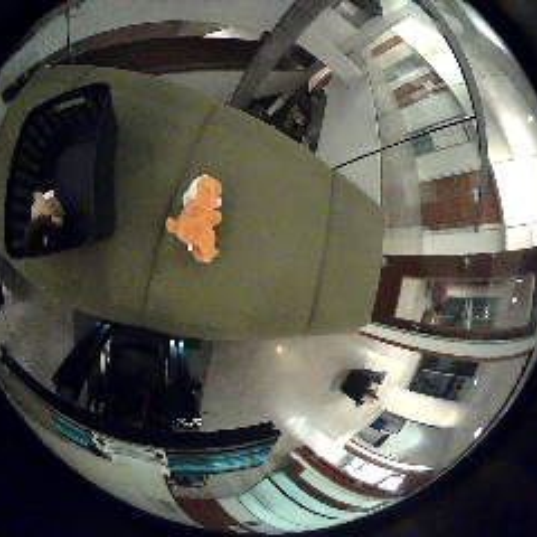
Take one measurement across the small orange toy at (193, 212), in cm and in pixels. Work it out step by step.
Actual size ≈ 17.9 cm
Edge pixels: (193, 182), (193, 256)
Size in pixels = 256 - 182 = 74 px
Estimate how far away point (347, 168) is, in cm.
275.4
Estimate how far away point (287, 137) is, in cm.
61.0
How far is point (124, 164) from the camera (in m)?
0.345
